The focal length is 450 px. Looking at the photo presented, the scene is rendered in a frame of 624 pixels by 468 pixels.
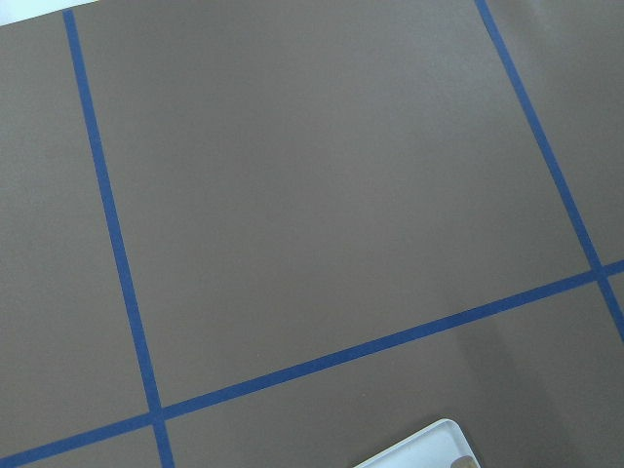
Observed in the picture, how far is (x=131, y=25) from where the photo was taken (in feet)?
1.455

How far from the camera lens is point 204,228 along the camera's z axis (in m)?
0.402

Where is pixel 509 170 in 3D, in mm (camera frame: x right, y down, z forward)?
(181, -61, 418)

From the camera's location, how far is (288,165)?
1.363 feet

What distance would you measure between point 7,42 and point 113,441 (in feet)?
1.268

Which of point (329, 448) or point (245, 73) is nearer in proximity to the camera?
point (329, 448)

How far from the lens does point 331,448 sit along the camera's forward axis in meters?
0.365

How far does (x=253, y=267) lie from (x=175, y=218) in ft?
0.269

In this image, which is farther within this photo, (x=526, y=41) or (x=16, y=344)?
(x=526, y=41)

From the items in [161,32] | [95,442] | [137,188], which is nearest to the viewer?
[95,442]

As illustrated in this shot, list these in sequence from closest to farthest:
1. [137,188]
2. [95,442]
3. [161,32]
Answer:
1. [95,442]
2. [137,188]
3. [161,32]

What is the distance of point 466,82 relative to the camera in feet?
1.431

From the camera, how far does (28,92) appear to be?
1.401ft

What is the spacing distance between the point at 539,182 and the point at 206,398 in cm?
35.0

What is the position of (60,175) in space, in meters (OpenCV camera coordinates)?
(-0.228, -0.056, 0.410)

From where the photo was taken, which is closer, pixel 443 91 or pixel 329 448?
pixel 329 448

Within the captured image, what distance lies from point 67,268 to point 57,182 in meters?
0.080

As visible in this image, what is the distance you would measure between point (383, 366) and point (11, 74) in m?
0.439

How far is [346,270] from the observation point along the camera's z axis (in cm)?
39.6

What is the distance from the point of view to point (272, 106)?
1.403 feet

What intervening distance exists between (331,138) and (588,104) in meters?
0.250

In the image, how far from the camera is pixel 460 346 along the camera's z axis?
38.4 centimetres

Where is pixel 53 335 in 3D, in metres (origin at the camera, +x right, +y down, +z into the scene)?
(-0.218, 0.083, 0.380)
